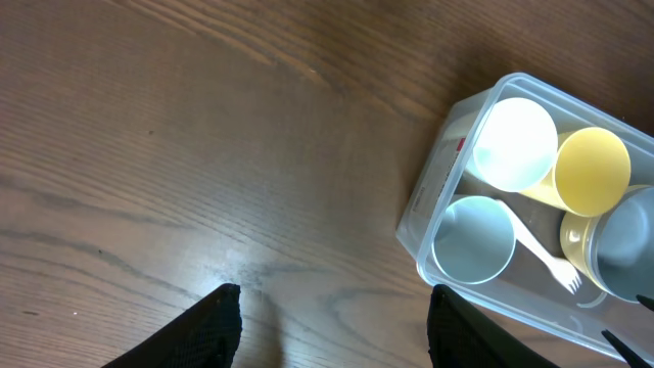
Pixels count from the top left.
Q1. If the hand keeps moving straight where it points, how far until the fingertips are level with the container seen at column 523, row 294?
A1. about 8.8 inches

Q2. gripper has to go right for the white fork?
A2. yes

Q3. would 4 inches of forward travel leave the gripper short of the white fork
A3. yes

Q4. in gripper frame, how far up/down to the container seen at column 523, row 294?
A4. 8.5 inches down

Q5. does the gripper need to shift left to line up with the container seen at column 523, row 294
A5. no

